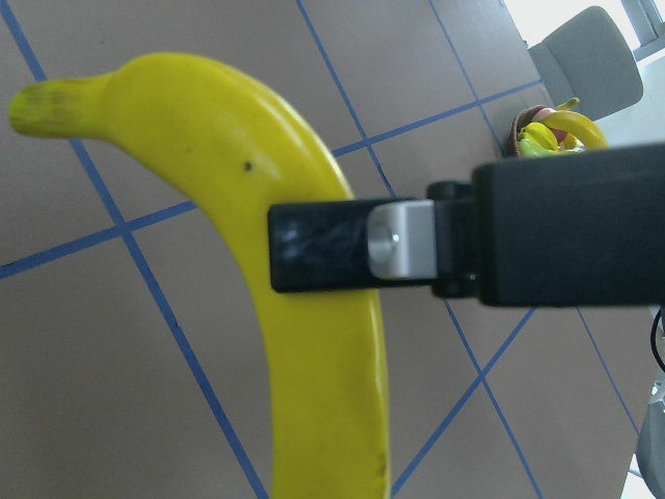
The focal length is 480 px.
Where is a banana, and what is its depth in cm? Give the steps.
Position in the image: (200, 122)
Edges: (121, 68), (388, 449)
Size in the image = √((388 - 121)² + (449 - 68)²) = 465 px
Real size ≈ 14.4 cm
Distance = focal length · real size / size in the image = 480 · 14.4 / 465 = 14.9 cm
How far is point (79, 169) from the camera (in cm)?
44.0
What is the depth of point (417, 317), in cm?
68.7
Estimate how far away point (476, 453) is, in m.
0.690
